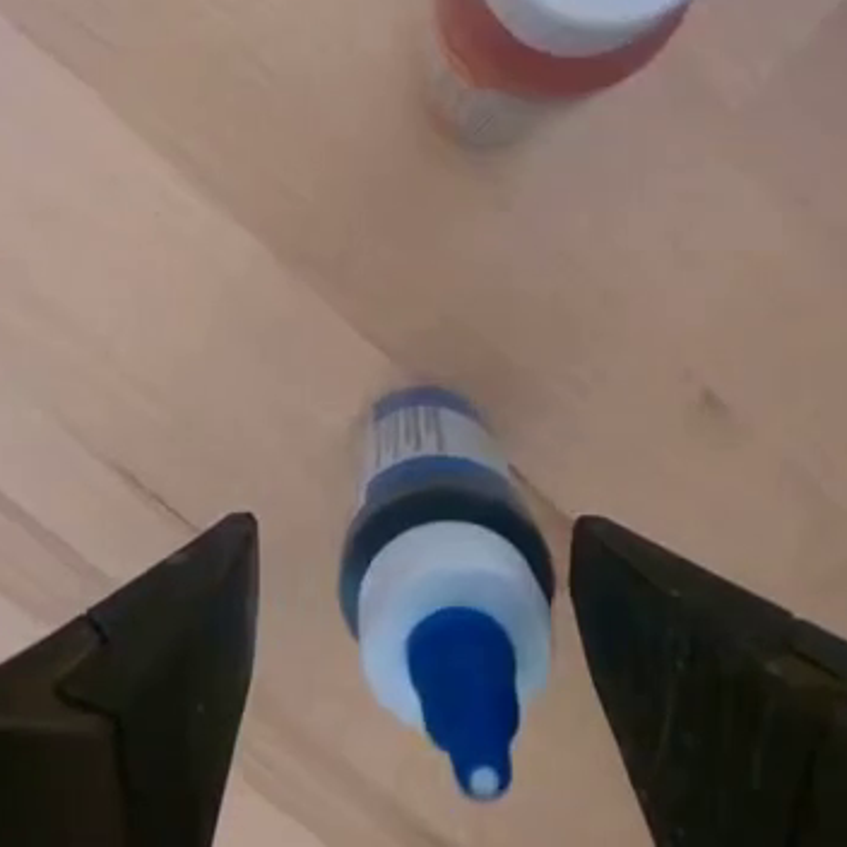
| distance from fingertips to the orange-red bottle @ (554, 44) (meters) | 0.067 |
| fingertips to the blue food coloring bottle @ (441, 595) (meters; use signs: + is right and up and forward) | +0.000, +0.000, -0.011 |
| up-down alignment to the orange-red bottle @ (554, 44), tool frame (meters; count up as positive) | +0.065 |
